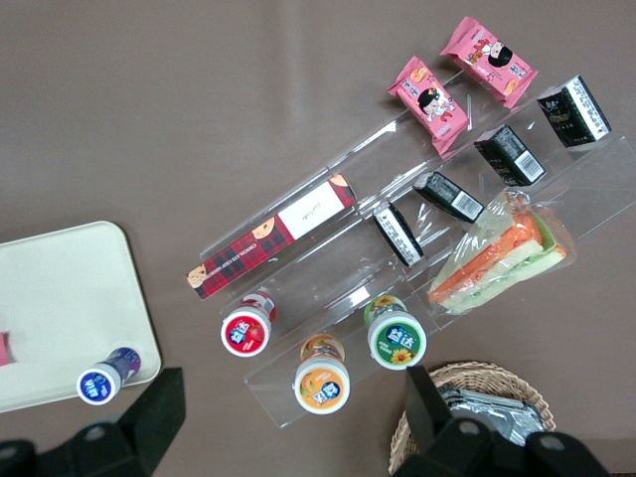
Along the camera's viewing axis, the spot at (133, 153) is 57.6 cm out.
The distance between the lens and the spot at (75, 71) is 56.3 cm.
The distance from the camera to the spot at (475, 247) comes out to 38.7 cm.
The nearer to the camera, of the spot at (442, 91) and the spot at (402, 387), is the spot at (442, 91).
The depth of the spot at (107, 419) is 62.7 cm.
The camera sees the spot at (440, 346) at a depth of 60.6 cm.
distance from the spot at (107, 419) to the spot at (75, 71) is roughly 55.3 cm
